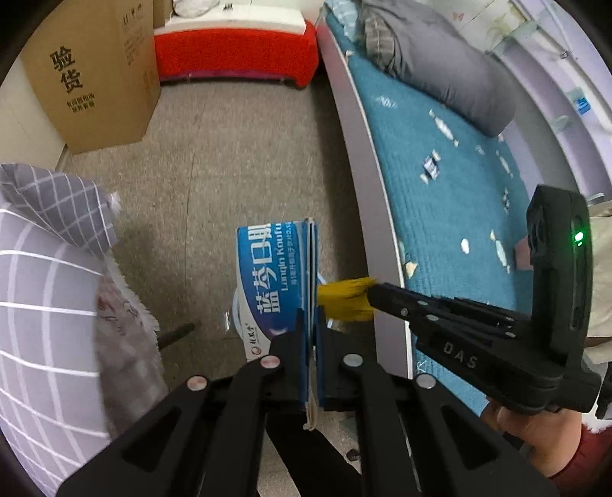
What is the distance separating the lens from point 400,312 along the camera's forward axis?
0.15 metres

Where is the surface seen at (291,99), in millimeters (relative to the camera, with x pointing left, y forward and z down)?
(86, 1028, -814)

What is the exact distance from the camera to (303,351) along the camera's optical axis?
0.09 m

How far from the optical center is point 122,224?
675 millimetres

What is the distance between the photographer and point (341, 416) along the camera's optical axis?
76.5 cm

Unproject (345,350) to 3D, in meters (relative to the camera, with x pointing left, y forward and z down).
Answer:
(-0.015, 0.087, 0.037)

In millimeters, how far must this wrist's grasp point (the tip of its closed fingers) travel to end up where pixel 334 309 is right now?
109

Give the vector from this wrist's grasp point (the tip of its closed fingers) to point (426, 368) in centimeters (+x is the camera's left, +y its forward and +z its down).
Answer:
(-26.4, 30.2, 21.6)

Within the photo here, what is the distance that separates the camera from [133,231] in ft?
2.25

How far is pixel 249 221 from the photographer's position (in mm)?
833

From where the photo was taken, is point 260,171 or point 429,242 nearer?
point 429,242

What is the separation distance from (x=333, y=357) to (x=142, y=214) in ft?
2.98

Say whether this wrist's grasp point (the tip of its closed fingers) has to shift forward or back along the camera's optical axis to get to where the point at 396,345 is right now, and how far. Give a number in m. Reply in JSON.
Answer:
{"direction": "forward", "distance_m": 0.369}

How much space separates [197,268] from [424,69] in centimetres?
109.1

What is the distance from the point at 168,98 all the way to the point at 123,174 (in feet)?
1.57

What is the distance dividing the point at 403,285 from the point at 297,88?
3.832 ft

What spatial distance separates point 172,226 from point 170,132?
17.95 inches

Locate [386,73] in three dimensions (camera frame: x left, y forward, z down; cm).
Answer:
(-29.3, 63.7, -67.6)

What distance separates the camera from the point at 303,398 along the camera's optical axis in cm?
6.6

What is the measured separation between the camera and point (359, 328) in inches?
34.10

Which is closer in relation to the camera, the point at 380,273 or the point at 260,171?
the point at 380,273

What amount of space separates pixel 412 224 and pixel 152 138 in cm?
105.9

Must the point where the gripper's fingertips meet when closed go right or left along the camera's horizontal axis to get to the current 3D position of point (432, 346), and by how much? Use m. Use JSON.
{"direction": "right", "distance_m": 0.066}

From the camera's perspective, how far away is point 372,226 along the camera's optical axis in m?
0.60

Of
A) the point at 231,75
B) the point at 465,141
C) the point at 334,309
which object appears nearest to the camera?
the point at 334,309

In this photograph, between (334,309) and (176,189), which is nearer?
(334,309)

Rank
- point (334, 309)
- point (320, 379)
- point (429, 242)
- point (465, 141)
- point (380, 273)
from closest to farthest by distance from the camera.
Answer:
1. point (320, 379)
2. point (334, 309)
3. point (429, 242)
4. point (380, 273)
5. point (465, 141)
